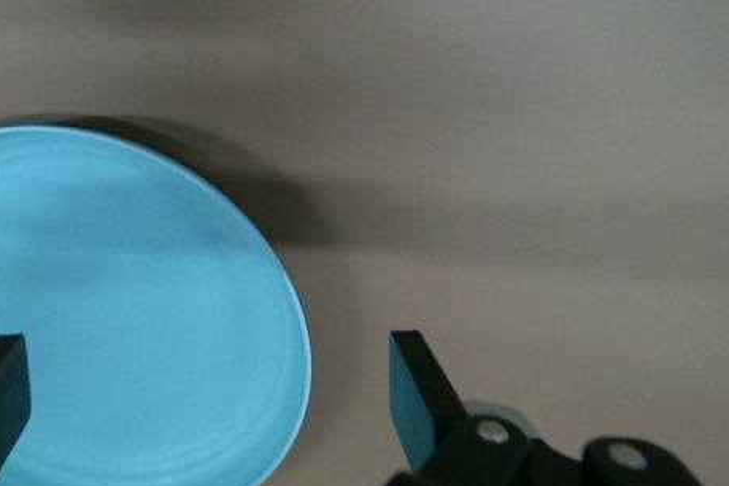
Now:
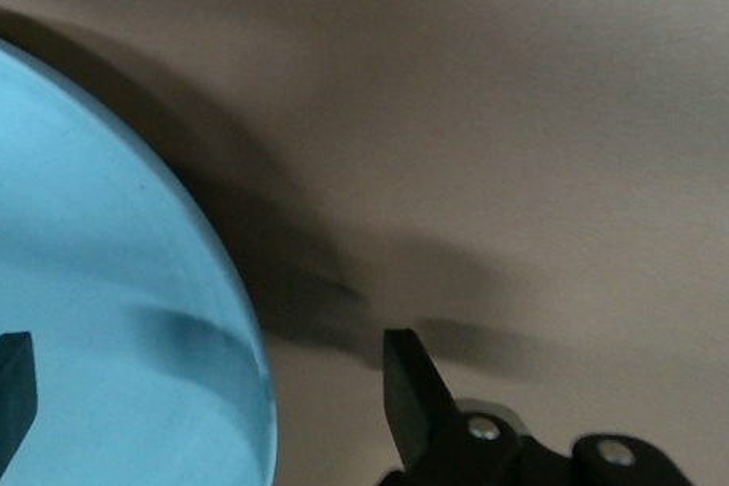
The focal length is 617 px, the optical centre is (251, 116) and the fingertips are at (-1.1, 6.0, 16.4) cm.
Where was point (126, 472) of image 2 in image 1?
[223, 404]
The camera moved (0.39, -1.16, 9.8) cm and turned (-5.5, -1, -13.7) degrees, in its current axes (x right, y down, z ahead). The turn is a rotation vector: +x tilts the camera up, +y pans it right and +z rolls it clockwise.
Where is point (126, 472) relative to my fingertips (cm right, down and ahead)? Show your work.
Same point in image 1: (223, 404)
Lens distortion: small
Without the rotation = (223, 404) rotated by (5.5, 1, 13.7) degrees = (177, 322)
Parallax in y = 322 - 472 = -150 px
Pixels from centre = 322 - 116 = 206 px
Depth = (focal length · move down - pixels from centre · move ahead) / parallax = (617 · (-1.16) - 206 · 9.8) / (-150) = (-715.72 - 2018.8) / (-150) = -2734.52 / (-150) = 18.2 cm
Right of the camera ≈ -3.8 cm
Down from the camera ≈ 10.6 cm
Offset = (right, down, depth) - fingertips = (-3.8, 10.6, 18.2) - (-1.1, 6.0, 16.4) = (-2.7, 4.6, 1.8) cm
Between the fingers? no
